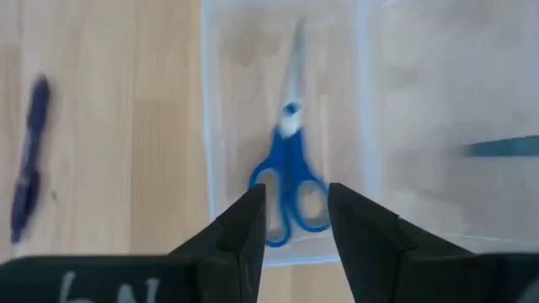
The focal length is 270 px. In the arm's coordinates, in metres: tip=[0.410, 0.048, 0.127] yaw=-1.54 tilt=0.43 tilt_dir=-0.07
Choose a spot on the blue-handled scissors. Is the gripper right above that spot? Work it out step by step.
Blue-handled scissors: at (290, 172)
Spot straight below the gripper: (275, 179)
Error right in the picture ≈ 0.013 m
Error up in the picture ≈ 0.007 m
Picture right, in the arm's axes = (cos(yaw), sin(yaw)) = (cos(-1.54), sin(-1.54)) = (0.031, -1.000)
Picture up, in the arm's axes = (-sin(yaw), cos(yaw)) = (1.000, 0.031)
Move = error right * picture right + error up * picture up = 0.013 * (0.031, -1.000) + 0.007 * (1.000, 0.031) = (0.007, -0.013) m
Goal = tip + move = (0.410, 0.048) + (0.007, -0.013) = (0.417, 0.035) m
Distance to move = sqrt(0.007^2 + (-0.013)^2) = 0.015 m
Lined up (within 0.02 m)? 0.015 < 0.02, so yes
